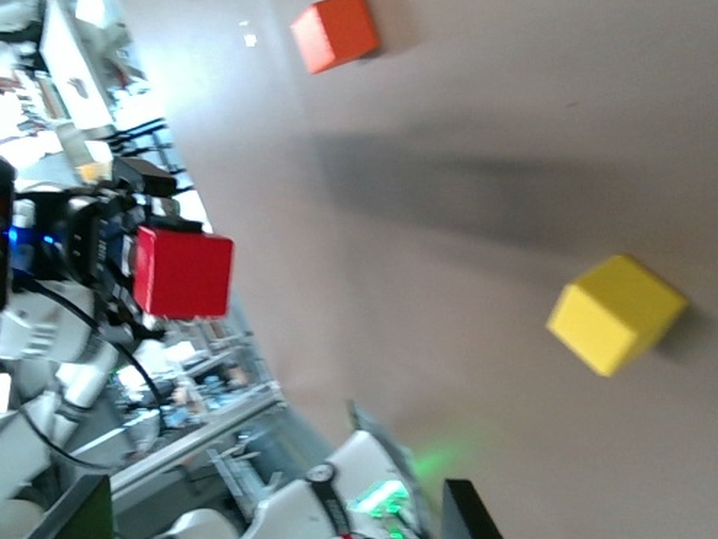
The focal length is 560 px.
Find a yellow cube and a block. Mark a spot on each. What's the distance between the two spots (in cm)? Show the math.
Yellow cube: at (615, 313), depth ≈ 33.2 cm
Block: at (335, 34), depth ≈ 46.8 cm
Gap across the image ≈ 27.9 cm
Depth gap = 46.8 - 33.2 = 13.6 cm
Total distance = sqrt(gap across the image^2 + depth gap^2) = sqrt(27.9^2 + 13.6^2) = 31.0 cm
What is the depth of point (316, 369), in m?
1.107
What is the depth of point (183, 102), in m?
1.090
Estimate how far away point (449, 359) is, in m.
0.624
